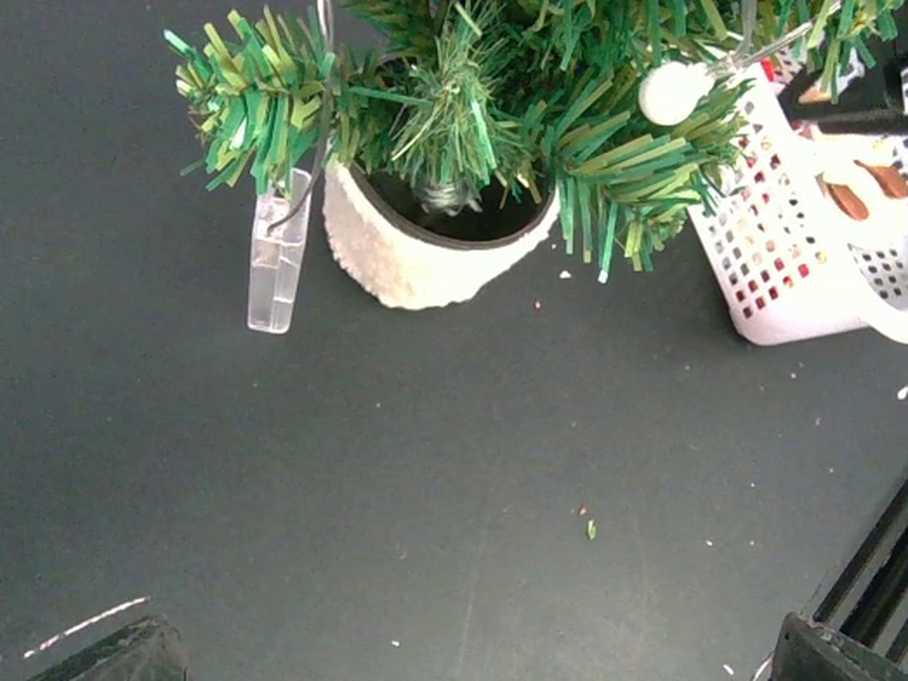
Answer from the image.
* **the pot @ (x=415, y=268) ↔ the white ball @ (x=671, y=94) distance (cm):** 14
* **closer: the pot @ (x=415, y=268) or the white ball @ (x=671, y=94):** white ball
